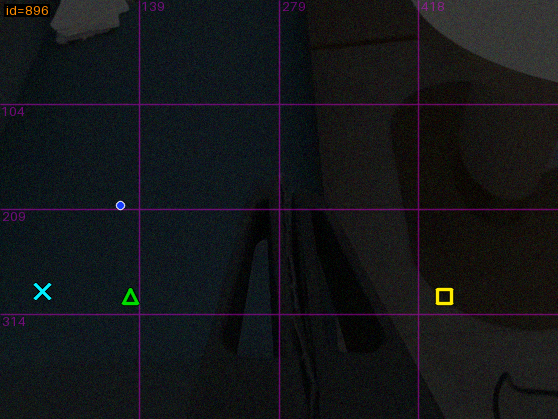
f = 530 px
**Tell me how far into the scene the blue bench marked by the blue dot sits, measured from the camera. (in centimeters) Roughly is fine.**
Around 69 centimeters

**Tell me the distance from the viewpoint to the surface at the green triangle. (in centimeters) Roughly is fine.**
Around 60 centimeters

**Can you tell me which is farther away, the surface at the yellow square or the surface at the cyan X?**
The surface at the yellow square

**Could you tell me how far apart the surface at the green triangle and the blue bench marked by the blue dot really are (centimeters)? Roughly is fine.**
Around 15 centimeters

